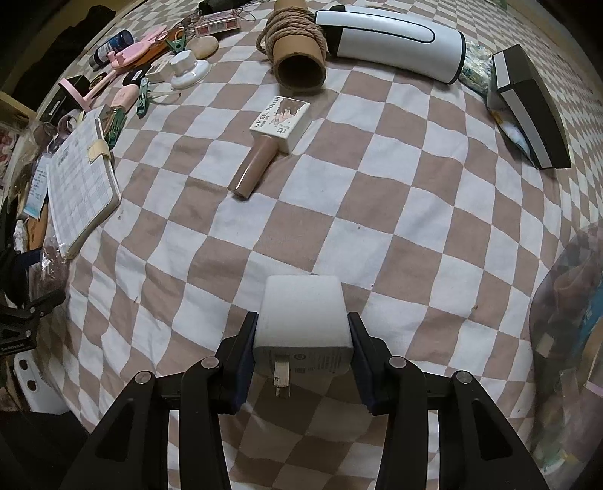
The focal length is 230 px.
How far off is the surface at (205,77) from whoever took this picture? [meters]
It's about 0.181 m away.
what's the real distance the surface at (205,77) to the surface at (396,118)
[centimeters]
I'd say 20.4 cm.
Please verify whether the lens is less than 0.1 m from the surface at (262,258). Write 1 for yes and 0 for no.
0
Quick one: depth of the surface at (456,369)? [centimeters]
Somewhere near 12.7 cm.
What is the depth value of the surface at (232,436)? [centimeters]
It's 13.0 cm away.
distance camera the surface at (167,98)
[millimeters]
I'd estimate 181 mm.
